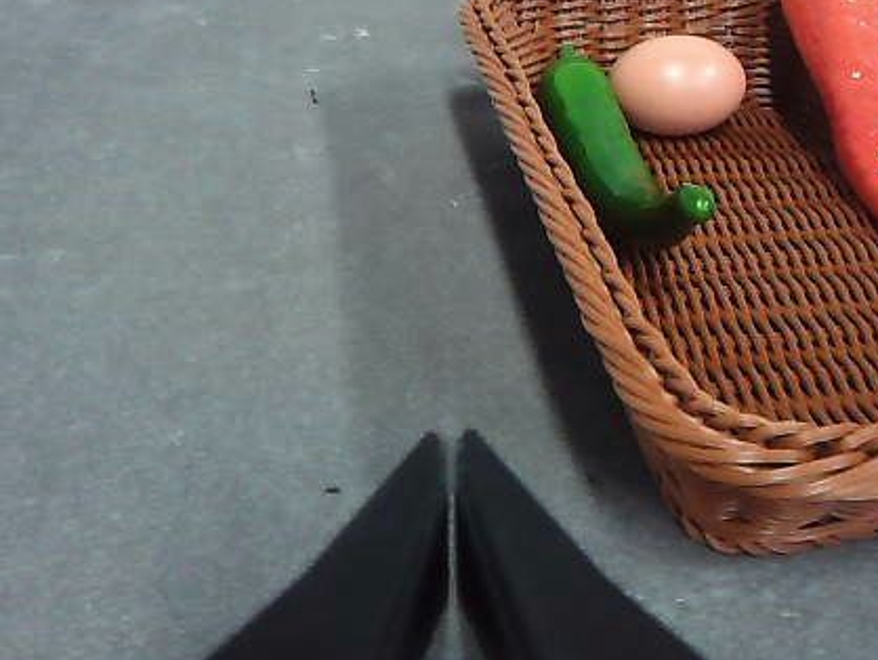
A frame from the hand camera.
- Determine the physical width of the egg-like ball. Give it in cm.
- About 5.9 cm.
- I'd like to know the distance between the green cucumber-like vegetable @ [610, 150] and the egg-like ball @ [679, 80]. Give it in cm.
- Just about 7.1 cm.
